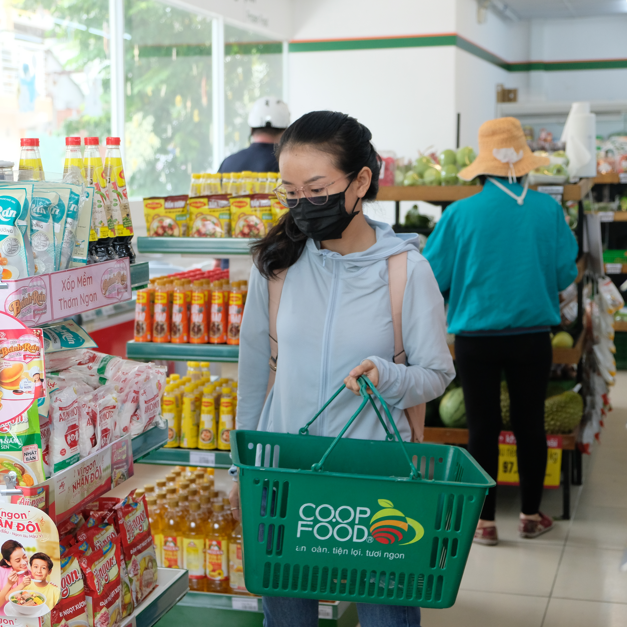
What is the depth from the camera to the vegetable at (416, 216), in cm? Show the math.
Edge pixels: (403, 224), (432, 224)
Physical size parallel to the image plane ≈ 14.3 cm
Size in pixels = 432 - 403 = 29 px
Focal length ≈ 1280 px
Depth = focal length * physical size / size in pixels = 1280 * 14.3 / 29 = 631.2 cm
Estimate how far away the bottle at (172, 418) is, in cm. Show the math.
Edge pixels: (171, 382), (171, 447)
Physical size parallel to the image plane ≈ 20.6 cm
Size in pixels = 447 - 382 = 65 px
Depth = focal length * physical size / size in pixels = 1280 * 20.6 / 65 = 405.7 cm
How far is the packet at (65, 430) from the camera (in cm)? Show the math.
Edge pixels: (62, 389), (62, 469)
Physical size parallel to the image plane ≈ 14.8 cm
Size in pixels = 469 - 389 = 80 px
Depth = focal length * physical size / size in pixels = 1280 * 14.8 / 80 = 236.8 cm
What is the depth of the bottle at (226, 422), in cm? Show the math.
Edge pixels: (228, 387), (224, 450)
Physical size parallel to the image plane ≈ 19.9 cm
Size in pixels = sqrt((228 - 224)^2 + (450 - 387)^2) = 63 px
Depth = focal length * physical size / size in pixels = 1280 * 19.9 / 63 = 404.3 cm
